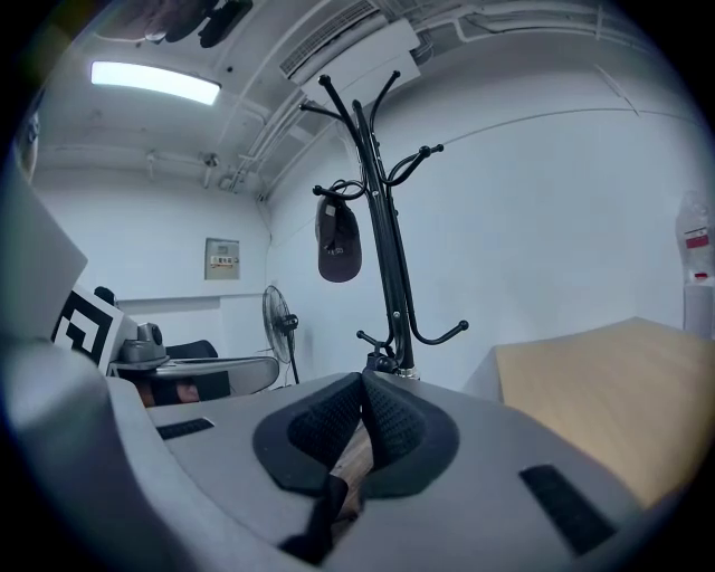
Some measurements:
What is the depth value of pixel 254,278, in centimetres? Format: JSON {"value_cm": 226.9}
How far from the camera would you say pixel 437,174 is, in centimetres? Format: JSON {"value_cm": 100.6}
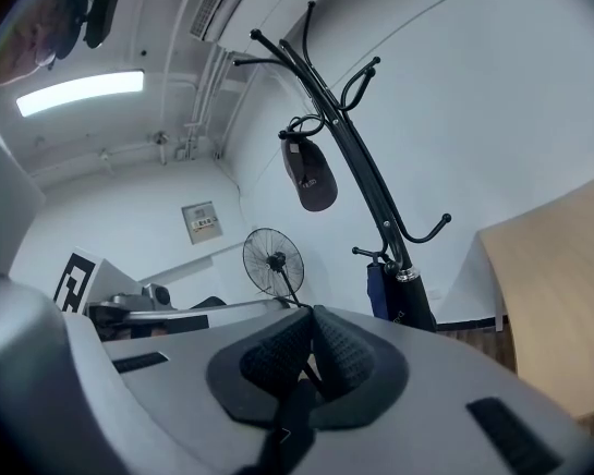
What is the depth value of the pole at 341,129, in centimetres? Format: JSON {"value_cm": 31.2}
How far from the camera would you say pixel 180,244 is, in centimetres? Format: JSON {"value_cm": 210.4}
